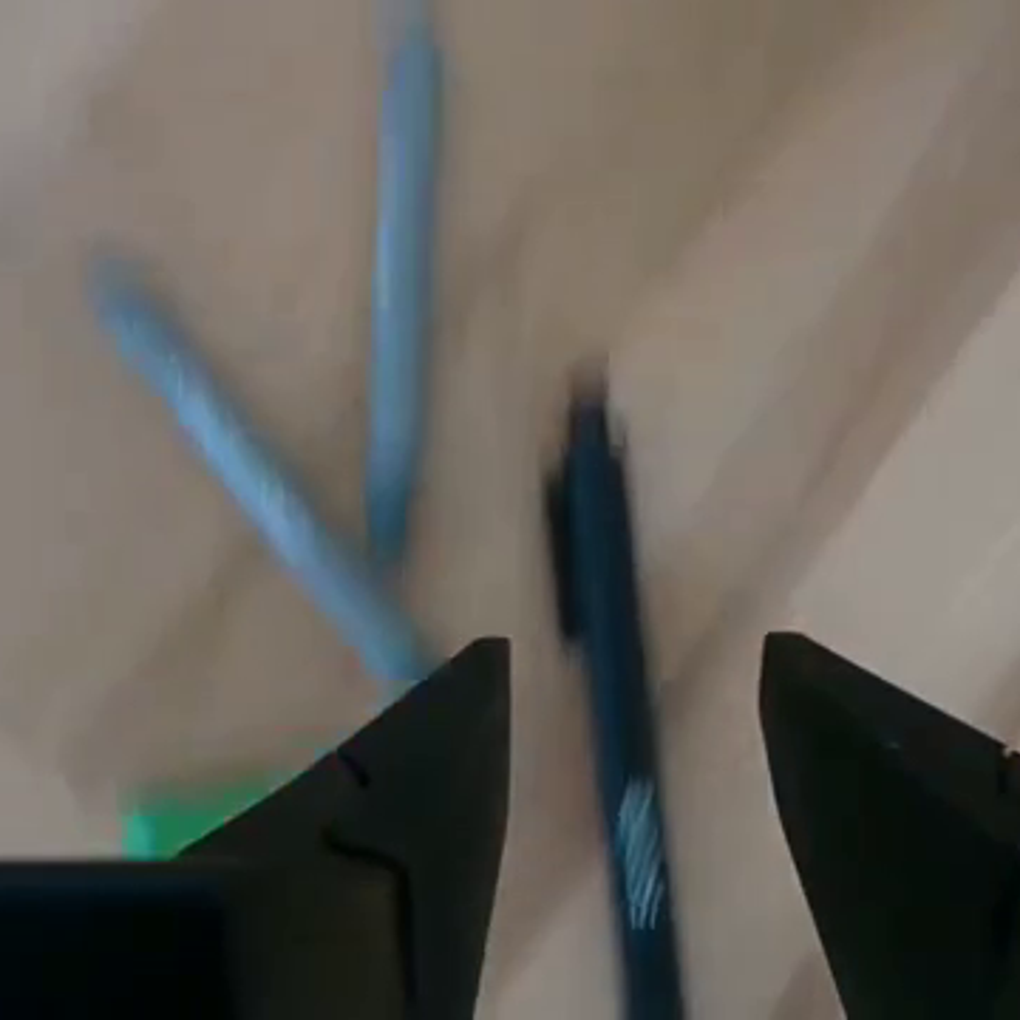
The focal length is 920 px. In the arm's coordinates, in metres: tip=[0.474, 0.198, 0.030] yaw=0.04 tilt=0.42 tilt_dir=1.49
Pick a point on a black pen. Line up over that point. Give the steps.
Black pen: pixel (610, 721)
Going straight down, the gripper lands at: (603, 646)
Offset right in the picture: about 0.002 m
Offset up in the picture: about -0.012 m
Picture right, in the arm's axes = (cos(yaw), sin(yaw)) = (cos(0.04), sin(0.04)) = (0.999, 0.040)
Picture up, in the arm's axes = (-sin(yaw), cos(yaw)) = (-0.040, 0.999)
Move = offset right * picture right + offset up * picture up = 0.002 * (0.999, 0.040) + (-0.012) * (-0.040, 0.999) = (0.002, -0.012) m
Target = tip + move = (0.474, 0.198) + (0.002, -0.012) = (0.476, 0.186) m
Length of the move = sqrt(0.002^2 + (-0.012)^2) = 0.012 m
Already lined up (within 0.02 m)? 0.012 < 0.02, so yes
